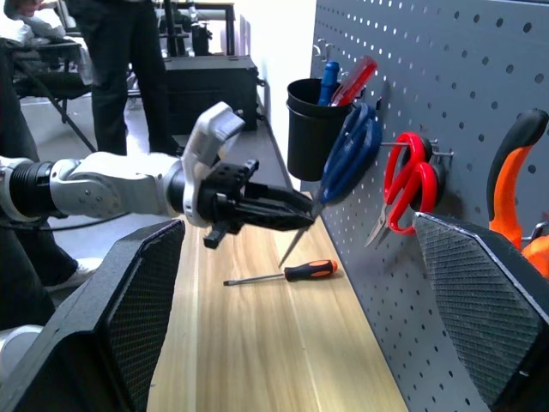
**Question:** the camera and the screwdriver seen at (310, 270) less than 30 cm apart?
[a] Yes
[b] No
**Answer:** b

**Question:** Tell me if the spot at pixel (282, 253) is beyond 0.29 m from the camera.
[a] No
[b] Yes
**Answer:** b

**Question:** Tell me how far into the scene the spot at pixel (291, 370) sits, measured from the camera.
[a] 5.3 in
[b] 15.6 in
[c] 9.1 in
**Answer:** b

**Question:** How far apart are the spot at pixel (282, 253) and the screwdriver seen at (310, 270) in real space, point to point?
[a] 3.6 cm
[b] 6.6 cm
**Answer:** b

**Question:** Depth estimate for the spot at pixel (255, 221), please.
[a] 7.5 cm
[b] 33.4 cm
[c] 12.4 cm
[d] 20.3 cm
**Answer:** b

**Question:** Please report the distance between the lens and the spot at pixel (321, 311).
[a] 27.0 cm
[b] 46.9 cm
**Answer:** b

